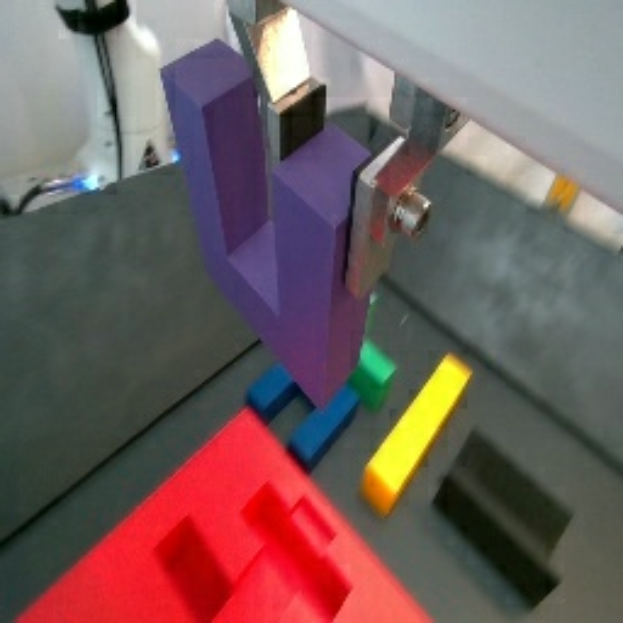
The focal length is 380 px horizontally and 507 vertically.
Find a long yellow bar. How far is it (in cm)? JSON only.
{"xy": [393, 466], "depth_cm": 41.6}
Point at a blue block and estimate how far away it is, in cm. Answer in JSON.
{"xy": [312, 439], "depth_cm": 43.0}
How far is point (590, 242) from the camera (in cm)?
56.5
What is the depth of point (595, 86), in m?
0.055
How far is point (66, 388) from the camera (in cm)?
38.6
